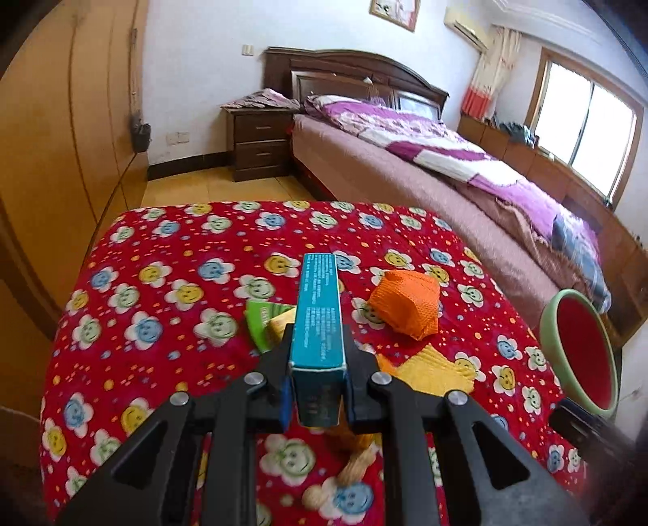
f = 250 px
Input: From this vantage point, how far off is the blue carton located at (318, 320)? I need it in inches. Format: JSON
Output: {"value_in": 3.9}
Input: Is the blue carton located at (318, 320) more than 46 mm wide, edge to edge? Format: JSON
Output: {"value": false}
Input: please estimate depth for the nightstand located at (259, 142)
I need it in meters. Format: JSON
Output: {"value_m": 1.464}
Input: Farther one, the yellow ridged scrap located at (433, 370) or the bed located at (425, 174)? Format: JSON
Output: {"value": "bed"}
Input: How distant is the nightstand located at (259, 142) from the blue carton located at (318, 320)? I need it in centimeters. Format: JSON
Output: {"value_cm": 166.0}
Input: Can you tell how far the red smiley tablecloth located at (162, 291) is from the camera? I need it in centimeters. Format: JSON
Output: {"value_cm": 21.7}
